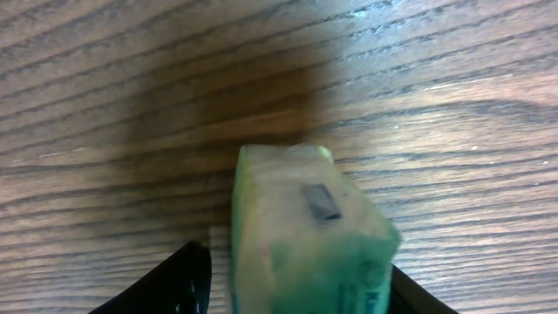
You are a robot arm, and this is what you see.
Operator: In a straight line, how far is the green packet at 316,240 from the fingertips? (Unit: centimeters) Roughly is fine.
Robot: 4
